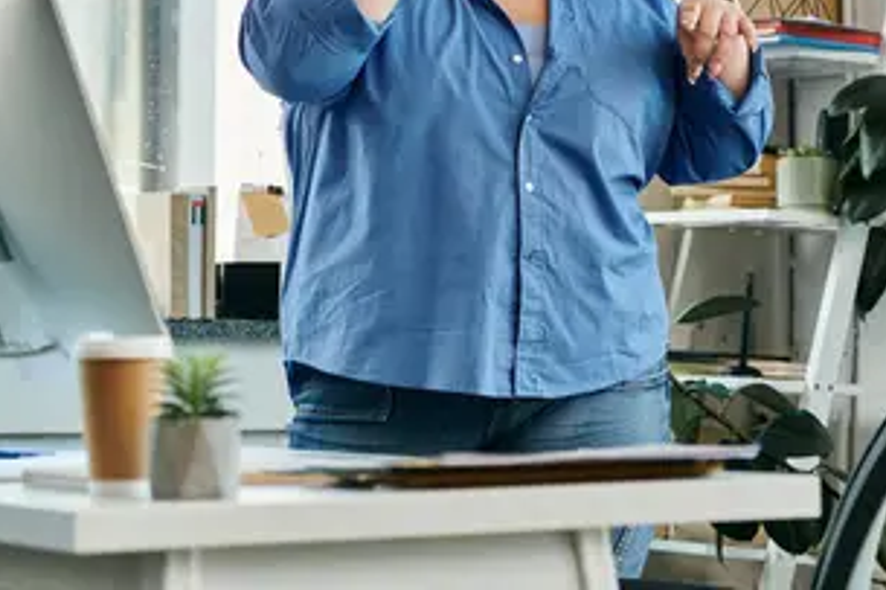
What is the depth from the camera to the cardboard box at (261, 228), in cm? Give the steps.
Edges: (261, 184), (261, 262)
True size parallel to the image plane ≈ 13.5 cm
Size in the image = 262 - 184 = 78 px
Focal length ≈ 2610 px
Distance from the camera = focal length · true size / size in the image = 2610 · 13.5 / 78 = 451.7 cm
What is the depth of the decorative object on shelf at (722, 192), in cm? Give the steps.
Edges: (671, 192), (777, 192)
True size parallel to the image plane ≈ 17.9 cm
Size in the image = 777 - 671 = 106 px
Distance from the camera = focal length · true size / size in the image = 2610 · 17.9 / 106 = 440.7 cm
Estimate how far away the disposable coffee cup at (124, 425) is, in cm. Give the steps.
Edges: (124, 335), (118, 496)
True size parallel to the image plane ≈ 11.2 cm
Size in the image = √((124 - 118)² + (496 - 335)²) = 161 px
Distance from the camera = focal length · true size / size in the image = 2610 · 11.2 / 161 = 181.6 cm
